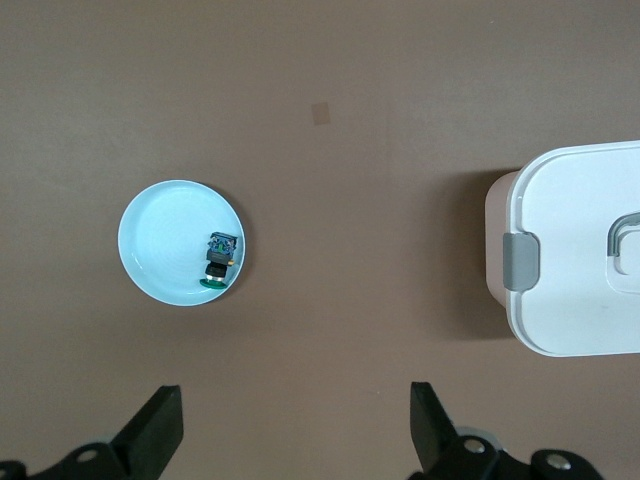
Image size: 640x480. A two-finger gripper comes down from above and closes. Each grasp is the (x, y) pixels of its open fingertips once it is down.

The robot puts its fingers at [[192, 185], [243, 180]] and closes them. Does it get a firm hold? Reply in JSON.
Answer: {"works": false, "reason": "finger_hits_object"}

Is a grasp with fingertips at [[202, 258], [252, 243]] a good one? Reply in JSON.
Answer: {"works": true}

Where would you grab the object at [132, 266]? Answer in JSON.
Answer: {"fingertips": [[196, 273], [211, 306]]}

